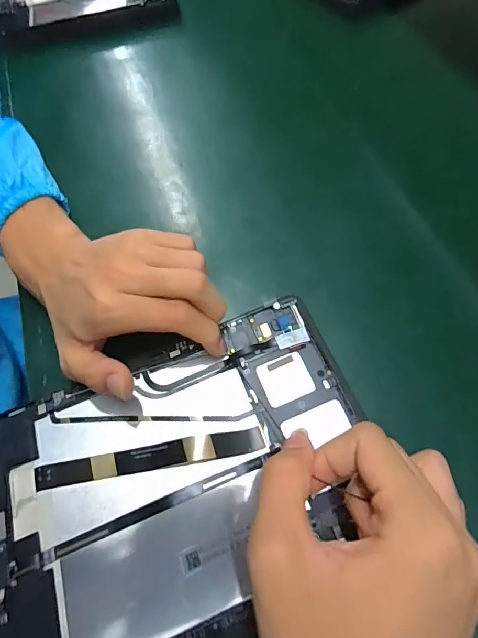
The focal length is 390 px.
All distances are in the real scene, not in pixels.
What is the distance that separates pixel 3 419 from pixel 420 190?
38.6 centimetres

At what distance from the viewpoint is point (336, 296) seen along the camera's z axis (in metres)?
0.332

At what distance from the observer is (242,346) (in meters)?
0.286

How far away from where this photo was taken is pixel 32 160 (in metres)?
0.315

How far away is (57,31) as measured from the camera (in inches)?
17.46

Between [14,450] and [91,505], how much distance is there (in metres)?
0.063

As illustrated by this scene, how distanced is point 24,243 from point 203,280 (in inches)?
6.18

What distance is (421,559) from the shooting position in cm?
18.0

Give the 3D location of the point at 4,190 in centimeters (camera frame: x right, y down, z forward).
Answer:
(-18.9, -10.5, 29.0)

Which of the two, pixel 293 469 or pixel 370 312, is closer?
pixel 293 469

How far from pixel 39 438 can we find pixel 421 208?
357 mm

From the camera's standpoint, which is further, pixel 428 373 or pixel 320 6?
pixel 320 6

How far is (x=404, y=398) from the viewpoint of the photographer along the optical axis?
29.5 centimetres

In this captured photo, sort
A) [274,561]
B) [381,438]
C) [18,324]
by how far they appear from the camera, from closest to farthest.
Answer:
[274,561], [381,438], [18,324]

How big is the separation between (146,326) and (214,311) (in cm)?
4.5

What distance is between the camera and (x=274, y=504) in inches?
7.83

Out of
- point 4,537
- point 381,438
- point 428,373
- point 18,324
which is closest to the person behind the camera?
point 381,438

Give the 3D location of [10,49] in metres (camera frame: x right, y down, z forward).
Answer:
(-0.305, -0.358, 0.440)

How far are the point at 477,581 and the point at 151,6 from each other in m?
0.617

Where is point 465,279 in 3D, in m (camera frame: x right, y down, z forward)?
(0.187, -0.037, 0.333)

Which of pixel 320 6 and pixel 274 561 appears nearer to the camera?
pixel 274 561

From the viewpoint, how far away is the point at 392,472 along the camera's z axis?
20.0 centimetres

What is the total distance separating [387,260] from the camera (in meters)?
0.340
